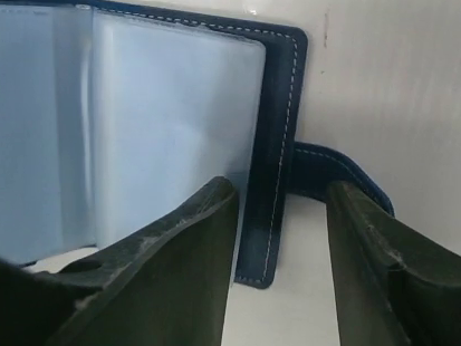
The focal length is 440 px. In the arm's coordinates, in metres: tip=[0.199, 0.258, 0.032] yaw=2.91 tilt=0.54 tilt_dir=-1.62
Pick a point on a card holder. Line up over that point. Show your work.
Card holder: pixel (86, 113)
Spot straight below the gripper: (287, 176)
Gap right in the picture: about -0.072 m
Gap up in the picture: about 0.024 m
Picture right, in the arm's axes = (cos(yaw), sin(yaw)) = (cos(2.91), sin(2.91)) = (-0.973, 0.230)
Picture up, in the arm's axes = (-sin(yaw), cos(yaw)) = (-0.230, -0.973)
Move = gap right * picture right + gap up * picture up = -0.072 * (-0.973, 0.230) + 0.024 * (-0.230, -0.973) = (0.065, -0.040) m
New position = tip + move = (0.199, 0.258) + (0.065, -0.040) = (0.264, 0.218) m
Length of the move = sqrt(0.065^2 + (-0.040)^2) = 0.076 m
Already lined up (within 0.02 m)? 0.076 >= 0.02, so no
